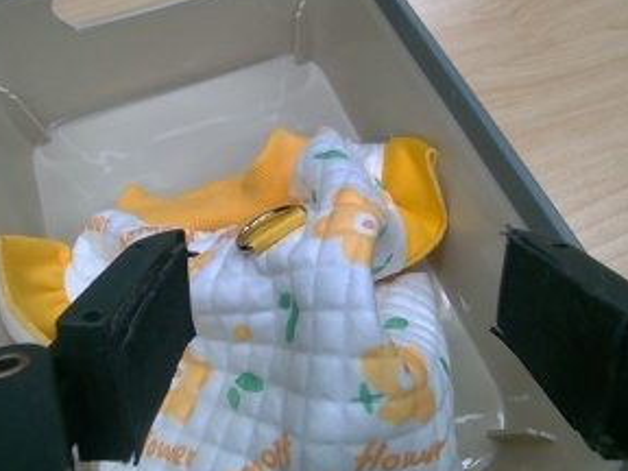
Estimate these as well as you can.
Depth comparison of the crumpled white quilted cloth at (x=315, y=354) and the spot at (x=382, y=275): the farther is the spot at (x=382, y=275).
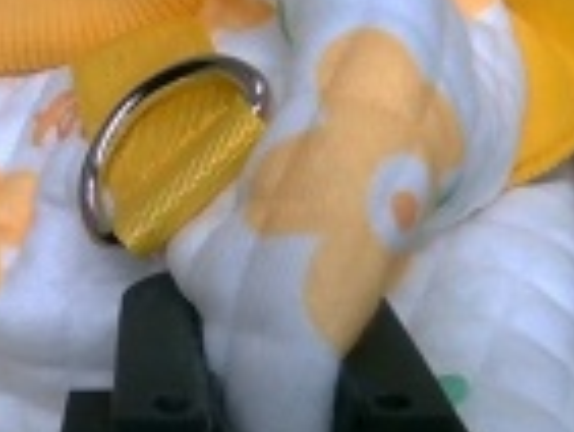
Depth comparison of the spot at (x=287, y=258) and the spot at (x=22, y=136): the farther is the spot at (x=22, y=136).
